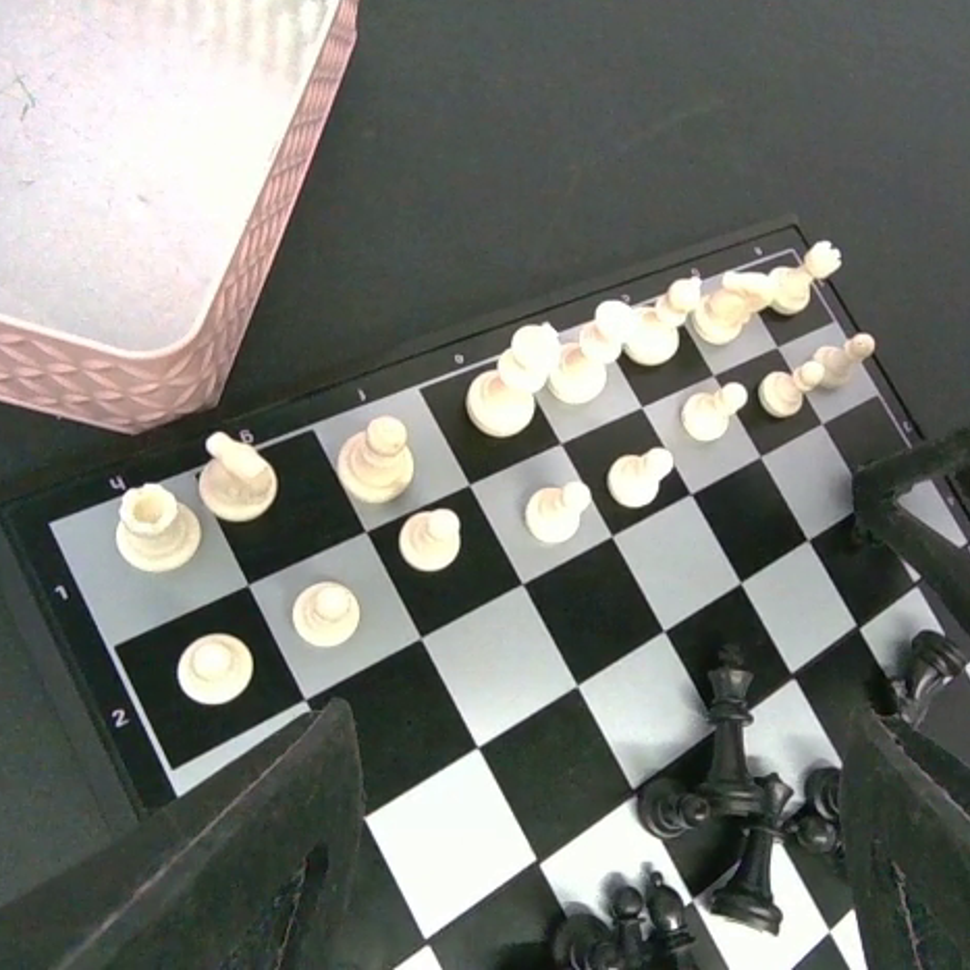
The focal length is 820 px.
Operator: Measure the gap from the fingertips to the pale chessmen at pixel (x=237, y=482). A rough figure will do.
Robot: Approximately 132 mm.
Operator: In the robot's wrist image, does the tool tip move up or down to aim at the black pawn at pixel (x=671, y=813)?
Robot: Down.
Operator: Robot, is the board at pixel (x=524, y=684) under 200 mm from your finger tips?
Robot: Yes.
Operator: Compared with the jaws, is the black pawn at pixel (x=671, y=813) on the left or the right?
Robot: Right.
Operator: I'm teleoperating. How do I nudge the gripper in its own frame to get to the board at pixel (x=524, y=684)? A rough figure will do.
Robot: Left by 22 mm, then down by 73 mm, then forward by 100 mm.
